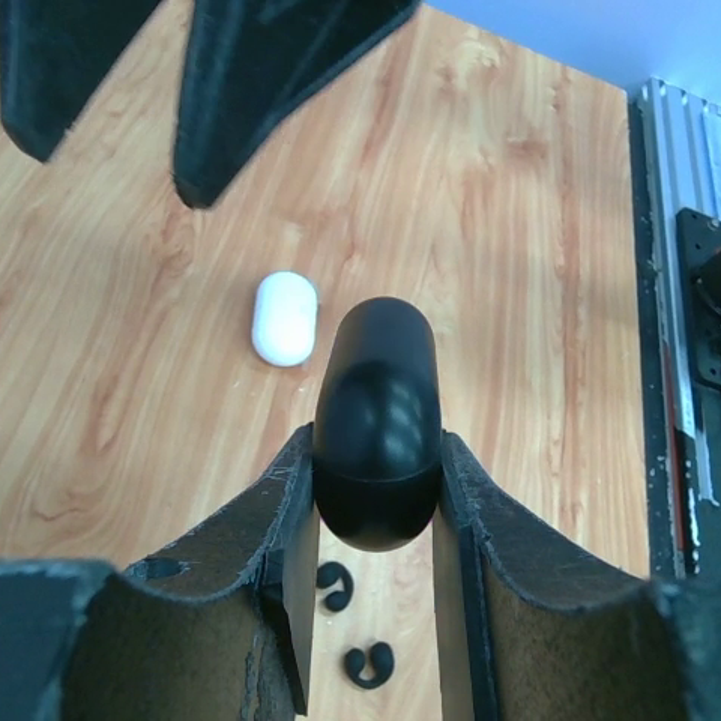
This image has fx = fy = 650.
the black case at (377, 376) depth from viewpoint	5 in
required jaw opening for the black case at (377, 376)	1 in
